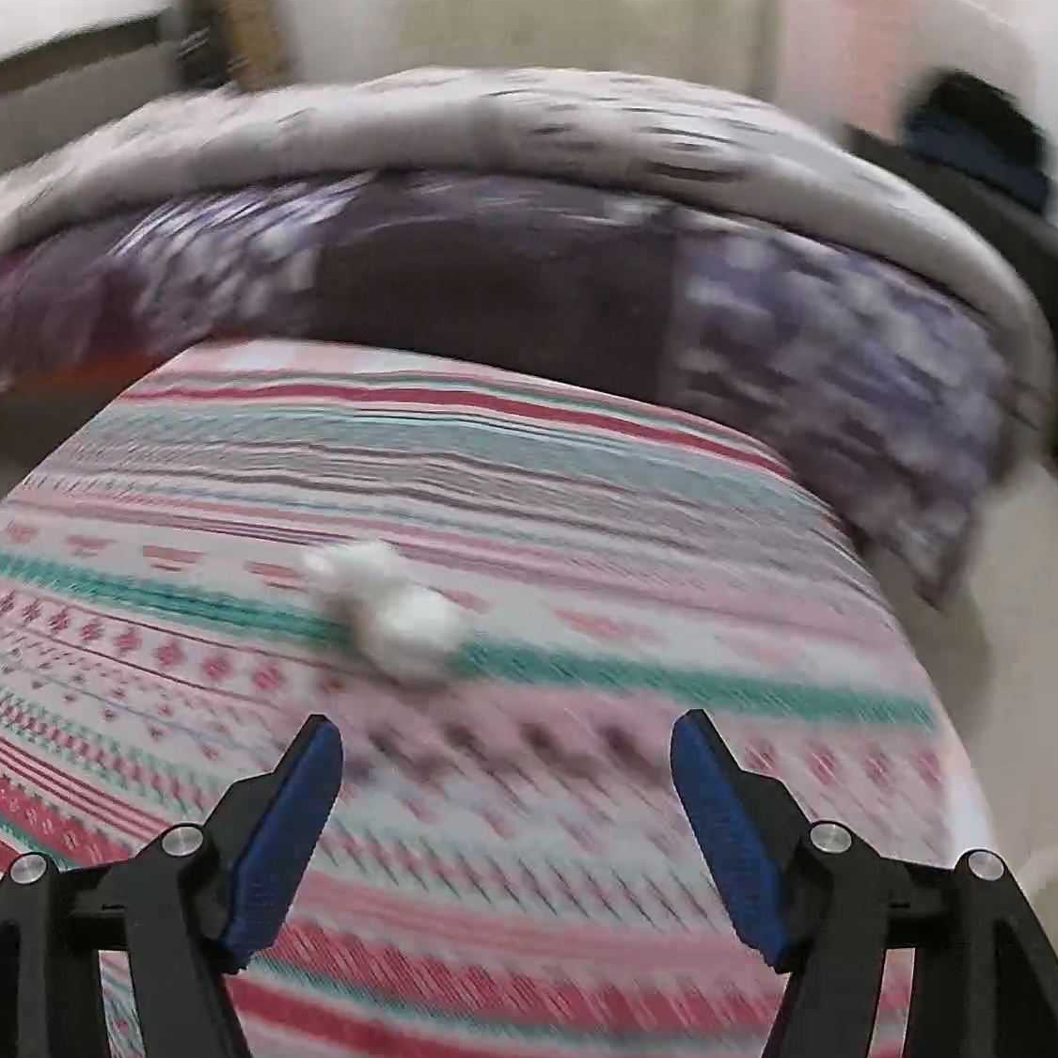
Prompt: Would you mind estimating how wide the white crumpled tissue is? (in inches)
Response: About 1.4 inches, judging by the image.

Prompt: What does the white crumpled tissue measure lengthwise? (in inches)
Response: My estimate is 2.6 inches.

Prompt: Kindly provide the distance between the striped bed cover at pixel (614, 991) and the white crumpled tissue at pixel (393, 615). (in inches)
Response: ~6.1 inches

